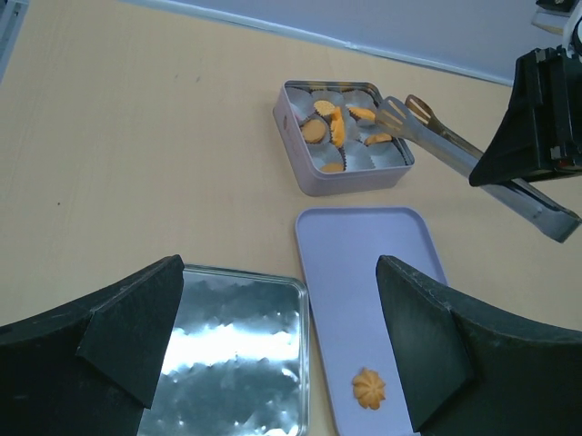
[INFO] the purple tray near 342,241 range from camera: 20 in
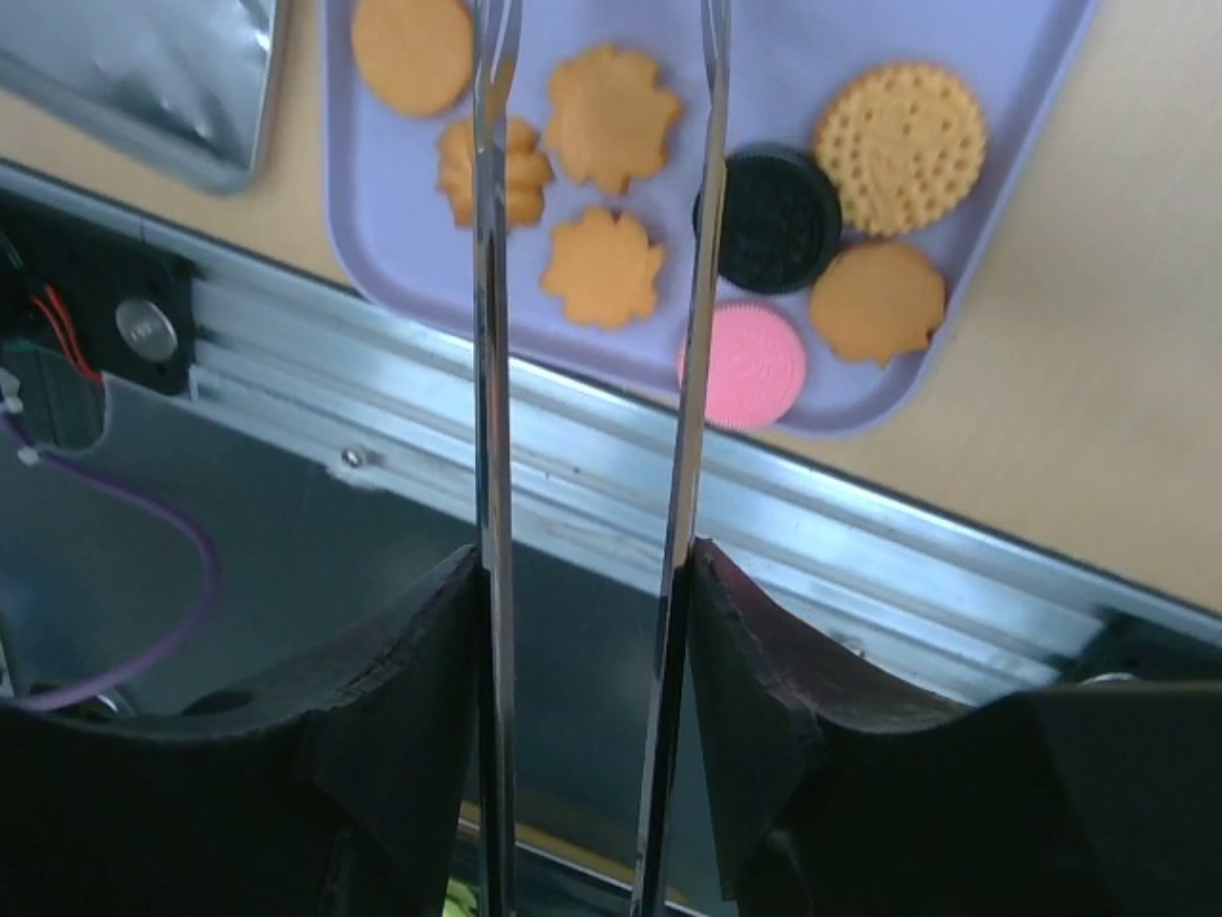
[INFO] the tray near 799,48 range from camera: 9 in
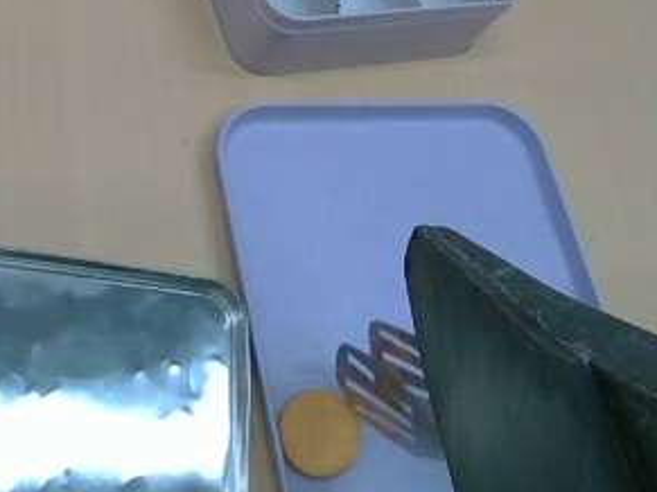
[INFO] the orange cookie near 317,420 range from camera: 17 in
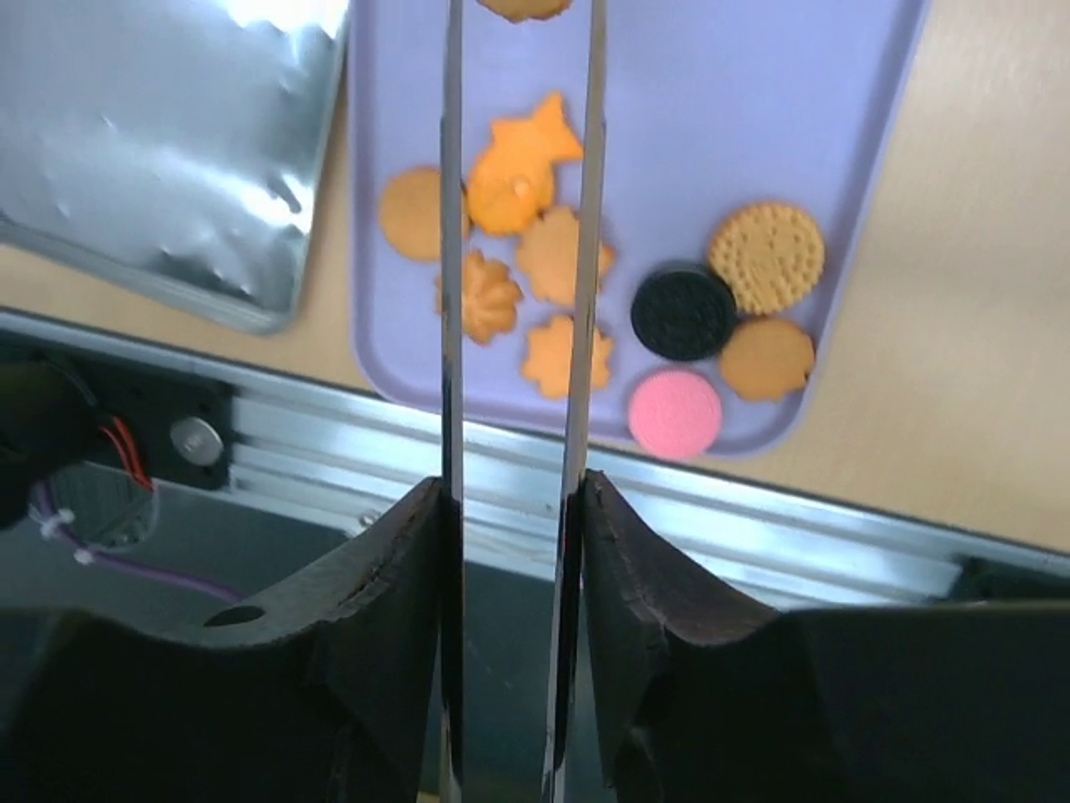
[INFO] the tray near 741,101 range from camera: 11 in
